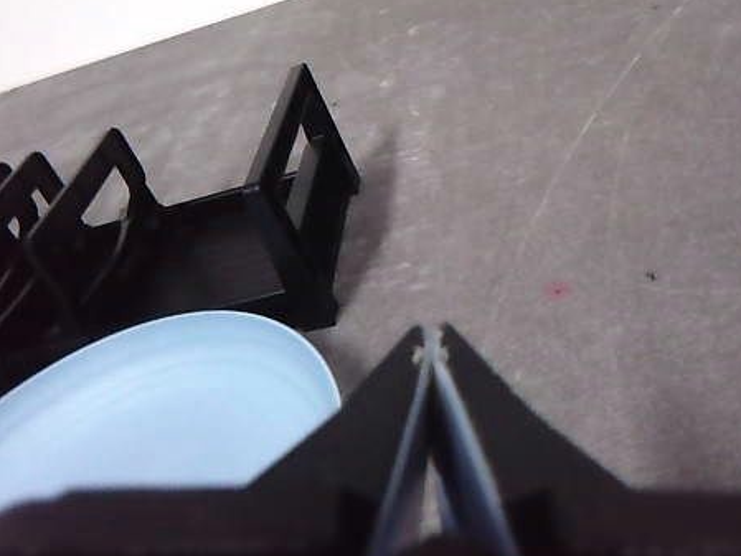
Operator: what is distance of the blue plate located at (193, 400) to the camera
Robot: The blue plate located at (193, 400) appears at a camera distance of 32.2 centimeters.
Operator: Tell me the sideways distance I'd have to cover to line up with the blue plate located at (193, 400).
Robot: To be in line with the blue plate located at (193, 400), the fingertips should slide 10.2 centimeters to the left.
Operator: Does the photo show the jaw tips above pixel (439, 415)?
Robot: Yes.
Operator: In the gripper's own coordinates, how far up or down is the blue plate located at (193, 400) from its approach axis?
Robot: In the eye-in-hand camera, the up/down gap between the gripper's aim and the blue plate located at (193, 400) is 12.4 centimeters down.
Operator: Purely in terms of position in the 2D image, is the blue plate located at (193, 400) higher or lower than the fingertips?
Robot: In the 2D image, the blue plate located at (193, 400) appears lower than the fingertips.
